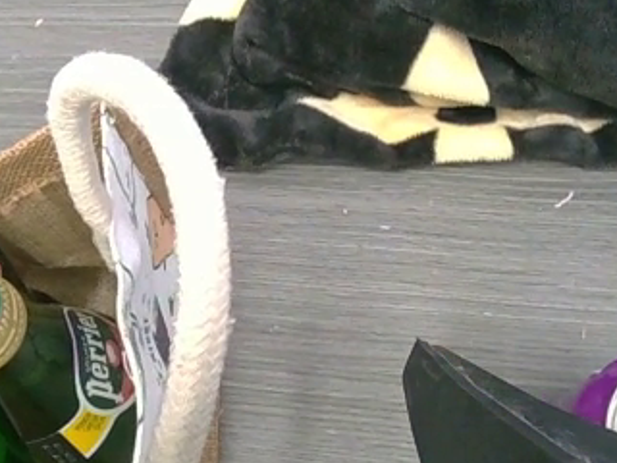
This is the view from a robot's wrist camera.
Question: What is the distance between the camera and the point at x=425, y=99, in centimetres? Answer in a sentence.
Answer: The point at x=425, y=99 has a depth from the camera of 39.4 centimetres.

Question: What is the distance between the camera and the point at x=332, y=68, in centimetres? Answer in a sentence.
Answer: The point at x=332, y=68 has a depth from the camera of 38.5 centimetres.

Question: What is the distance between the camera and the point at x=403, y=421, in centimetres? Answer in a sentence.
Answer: The point at x=403, y=421 has a depth from the camera of 35.5 centimetres.

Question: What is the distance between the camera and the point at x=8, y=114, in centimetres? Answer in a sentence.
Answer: The point at x=8, y=114 has a depth from the camera of 42.8 centimetres.

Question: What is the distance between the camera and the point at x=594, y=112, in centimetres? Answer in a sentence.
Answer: The point at x=594, y=112 has a depth from the camera of 39.5 centimetres.

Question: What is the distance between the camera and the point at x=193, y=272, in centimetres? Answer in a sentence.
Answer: The point at x=193, y=272 has a depth from the camera of 13.4 centimetres.

